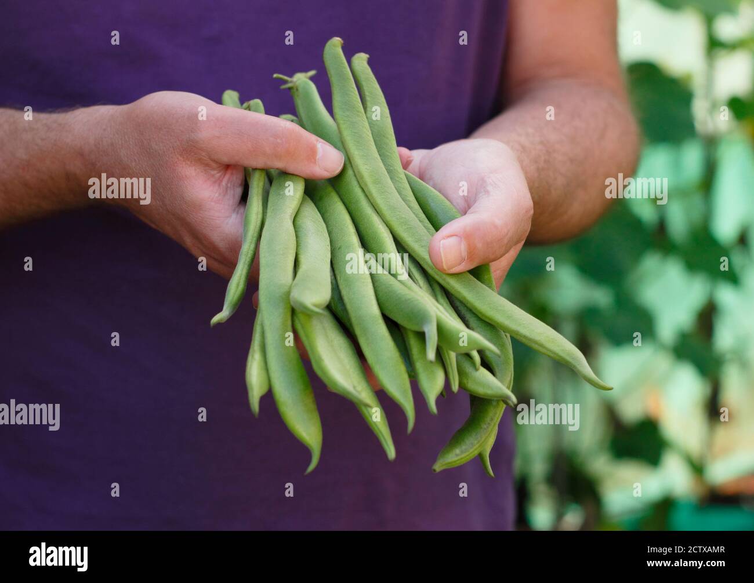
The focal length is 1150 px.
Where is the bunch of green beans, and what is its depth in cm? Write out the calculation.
Location: (371, 281)
Opposite edges: (278, 77), (492, 474)
Apparent size = √((492 − 278)² + (474 − 77)²) = 451 px
Real size ≈ 23.9 cm
Distance from the camera = focal length × real size ÷ apparent size = 1150 × 23.9 ÷ 451 = 60.9 cm
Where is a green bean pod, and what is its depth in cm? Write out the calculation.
Location: (421, 236)
Opposite edges: (324, 50), (598, 387)
Apparent size = √((598 − 324)² + (387 − 50)²) = 434 px
Real size ≈ 24.1 cm
Distance from the camera = focal length × real size ÷ apparent size = 1150 × 24.1 ÷ 434 = 63.9 cm
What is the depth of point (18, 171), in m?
0.752
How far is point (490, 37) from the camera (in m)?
0.871
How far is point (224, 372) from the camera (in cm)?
77.0
